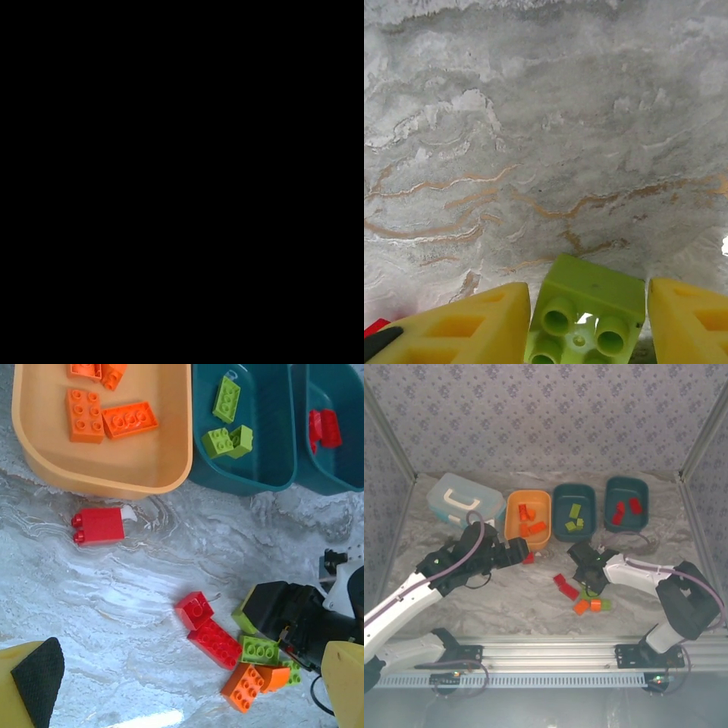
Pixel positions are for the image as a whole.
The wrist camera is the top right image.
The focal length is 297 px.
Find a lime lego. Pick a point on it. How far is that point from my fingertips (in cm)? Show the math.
Where the fingertips would meet: pixel (589, 294), depth ≈ 9.3 cm
Lime lego: pixel (588, 303), depth ≈ 8.8 cm
Forward = object depth − fingertip depth = 8.8 − 9.3 = -0.5 cm
Right of the fingertips ≈ 0.0 cm
Down from the fingertips ≈ 0.1 cm
Distance = √(forward² + right² + down²) = √((-0.5)² + 0.0² + 0.1²) = 0.5 cm
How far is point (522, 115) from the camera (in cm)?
9.7
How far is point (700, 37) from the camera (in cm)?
8.2
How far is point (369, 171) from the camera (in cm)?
11.2
